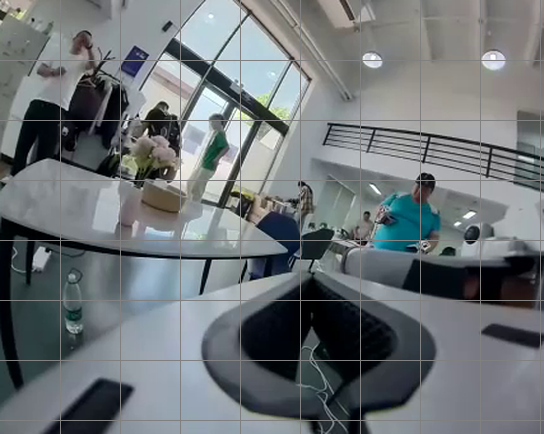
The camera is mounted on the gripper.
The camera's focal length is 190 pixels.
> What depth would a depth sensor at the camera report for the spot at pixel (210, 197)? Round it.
4.5 m
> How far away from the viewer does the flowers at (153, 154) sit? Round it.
0.5 m
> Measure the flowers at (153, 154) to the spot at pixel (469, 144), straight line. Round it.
5.5 m
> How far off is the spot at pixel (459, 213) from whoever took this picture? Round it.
4.3 m
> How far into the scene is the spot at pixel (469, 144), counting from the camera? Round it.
2.8 m
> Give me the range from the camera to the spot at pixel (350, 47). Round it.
4.1 m
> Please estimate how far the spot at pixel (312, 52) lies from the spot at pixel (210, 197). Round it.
4.6 m
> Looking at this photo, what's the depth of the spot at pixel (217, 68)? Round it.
3.3 m
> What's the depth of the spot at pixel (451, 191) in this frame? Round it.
3.1 m
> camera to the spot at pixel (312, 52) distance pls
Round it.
3.8 m
